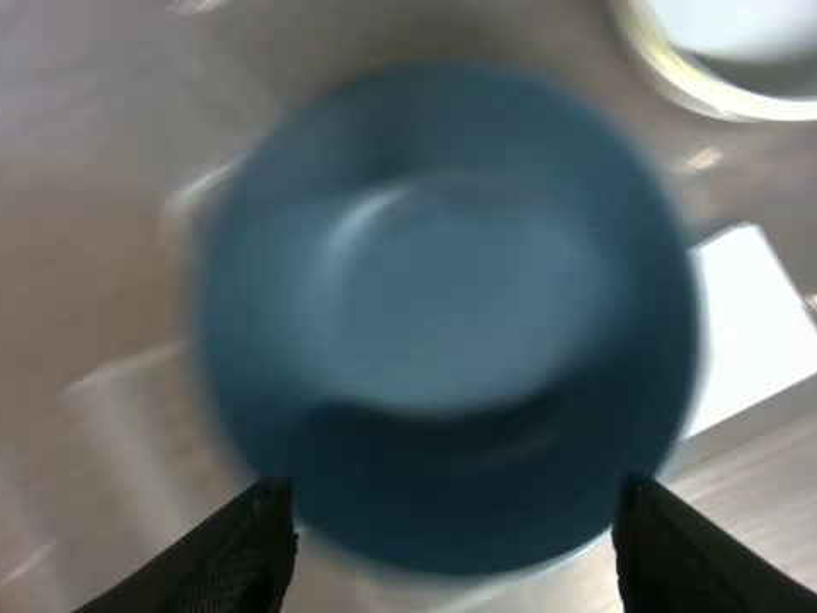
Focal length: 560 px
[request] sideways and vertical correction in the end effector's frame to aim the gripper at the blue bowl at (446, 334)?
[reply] 0.3 centimeters to the right, 3.8 centimeters down
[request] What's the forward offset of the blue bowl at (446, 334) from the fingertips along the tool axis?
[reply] about 12.9 centimeters
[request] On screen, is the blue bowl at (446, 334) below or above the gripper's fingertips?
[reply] above
